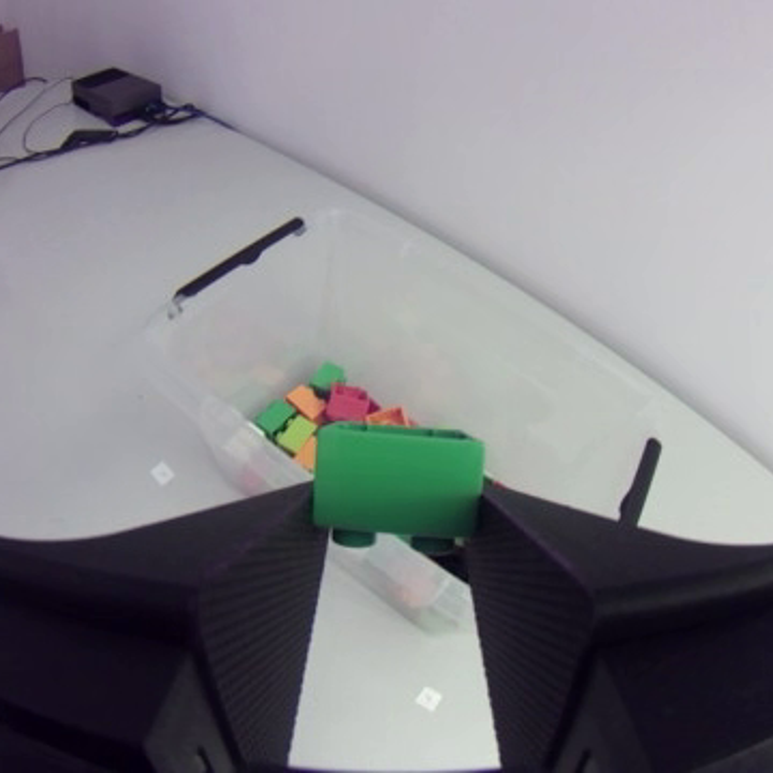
Not the length, the width: how wide is the green brick at <400, 473>? -> Roughly 2.0 centimetres.
The length of the green brick at <400, 473> is what? -> 3.0 centimetres, roughly.
Find the depth of the green brick at <400, 473>. -> Estimated at 8.7 centimetres.
